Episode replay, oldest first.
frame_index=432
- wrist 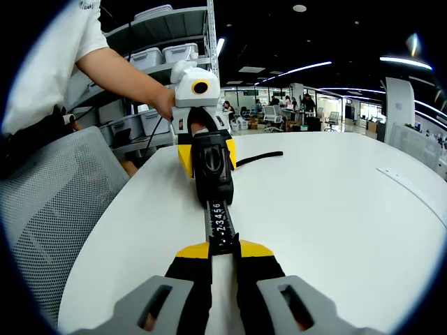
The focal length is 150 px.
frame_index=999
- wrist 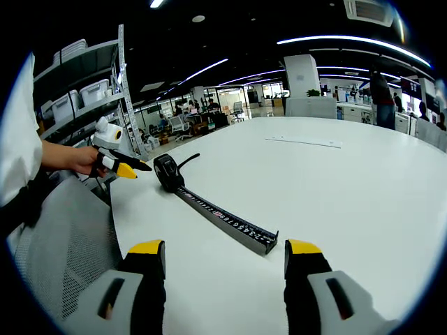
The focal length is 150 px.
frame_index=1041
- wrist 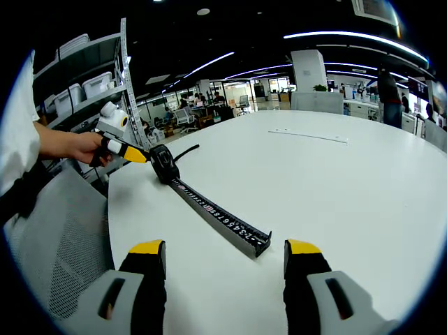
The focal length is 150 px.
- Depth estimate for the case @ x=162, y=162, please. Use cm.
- Its depth is about 30.7 centimetres.
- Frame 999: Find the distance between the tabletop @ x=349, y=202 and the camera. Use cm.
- Close to 18.1 centimetres.
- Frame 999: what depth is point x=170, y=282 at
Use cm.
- Maybe 13.5 centimetres.
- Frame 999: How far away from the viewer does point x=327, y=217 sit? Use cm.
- About 17.6 centimetres.
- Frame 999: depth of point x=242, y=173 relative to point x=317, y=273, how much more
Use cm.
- About 28.0 centimetres further away.
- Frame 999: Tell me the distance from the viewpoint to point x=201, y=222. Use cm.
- I'd estimate 23.2 centimetres.
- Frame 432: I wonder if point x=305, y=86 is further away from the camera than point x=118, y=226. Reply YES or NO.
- YES
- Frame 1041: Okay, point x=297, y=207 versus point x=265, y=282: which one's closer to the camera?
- Closer: point x=265, y=282
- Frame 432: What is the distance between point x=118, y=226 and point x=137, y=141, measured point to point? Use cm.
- 111.4 centimetres or so.
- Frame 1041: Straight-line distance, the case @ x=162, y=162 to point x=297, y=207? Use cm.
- Roughly 28.0 centimetres.
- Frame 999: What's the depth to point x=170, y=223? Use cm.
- It's about 24.1 centimetres away.
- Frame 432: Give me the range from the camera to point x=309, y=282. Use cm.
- Maybe 7.7 centimetres.
